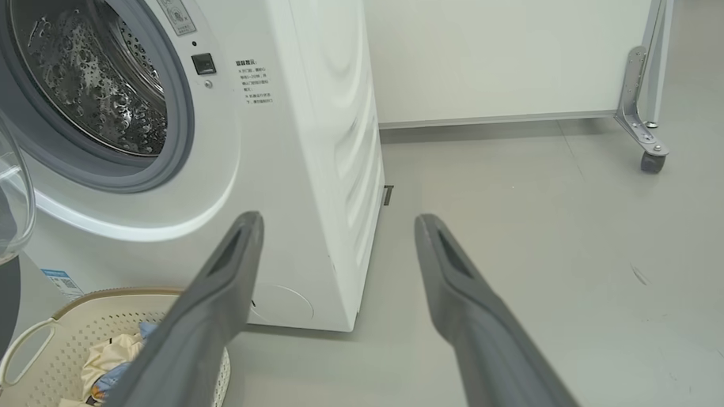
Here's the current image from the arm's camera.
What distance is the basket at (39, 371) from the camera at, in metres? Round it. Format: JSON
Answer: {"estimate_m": 0.51}
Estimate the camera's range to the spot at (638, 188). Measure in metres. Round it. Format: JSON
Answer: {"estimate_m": 0.86}
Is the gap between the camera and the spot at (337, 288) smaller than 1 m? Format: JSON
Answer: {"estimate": true}
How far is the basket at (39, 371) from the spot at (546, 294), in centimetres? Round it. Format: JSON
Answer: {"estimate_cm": 78}
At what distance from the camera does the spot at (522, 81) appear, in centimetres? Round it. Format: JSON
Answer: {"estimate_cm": 96}
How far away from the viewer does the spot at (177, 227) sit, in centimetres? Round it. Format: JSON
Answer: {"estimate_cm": 53}
